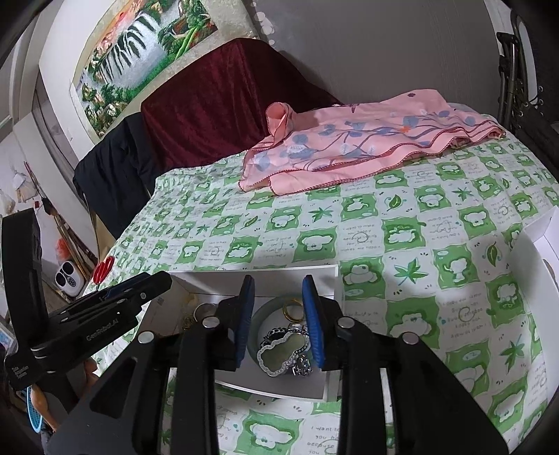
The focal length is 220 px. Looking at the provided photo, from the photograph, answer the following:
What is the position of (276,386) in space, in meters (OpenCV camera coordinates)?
(-0.001, 0.122, 0.135)

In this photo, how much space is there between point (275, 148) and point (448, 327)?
0.42m

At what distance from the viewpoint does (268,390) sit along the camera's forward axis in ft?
0.44

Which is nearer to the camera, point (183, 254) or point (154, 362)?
point (154, 362)

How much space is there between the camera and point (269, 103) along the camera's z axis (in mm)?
432

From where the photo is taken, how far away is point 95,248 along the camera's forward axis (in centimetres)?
82.9

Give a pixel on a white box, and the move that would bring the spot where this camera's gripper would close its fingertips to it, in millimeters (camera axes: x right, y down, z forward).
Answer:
(266,275), offset (-11, 1, 42)

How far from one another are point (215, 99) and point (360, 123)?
345mm

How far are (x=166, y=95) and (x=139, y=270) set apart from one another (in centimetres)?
47.5

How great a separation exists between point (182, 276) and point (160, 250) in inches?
6.52

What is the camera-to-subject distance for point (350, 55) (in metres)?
0.44

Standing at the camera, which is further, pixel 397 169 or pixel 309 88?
pixel 309 88

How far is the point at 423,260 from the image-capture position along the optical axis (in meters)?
0.16

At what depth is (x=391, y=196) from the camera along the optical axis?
23.1cm

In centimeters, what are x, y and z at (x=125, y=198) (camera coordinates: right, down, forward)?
(-65.2, -13.2, 74.9)

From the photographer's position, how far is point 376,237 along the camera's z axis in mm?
203

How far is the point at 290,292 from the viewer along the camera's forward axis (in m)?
0.18

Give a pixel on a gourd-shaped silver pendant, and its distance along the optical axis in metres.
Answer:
[280, 357], 0.137 metres

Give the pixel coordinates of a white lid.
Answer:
(545, 245)

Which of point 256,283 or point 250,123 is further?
point 250,123

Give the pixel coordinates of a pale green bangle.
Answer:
(260,317)

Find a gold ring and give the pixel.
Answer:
(292, 310)
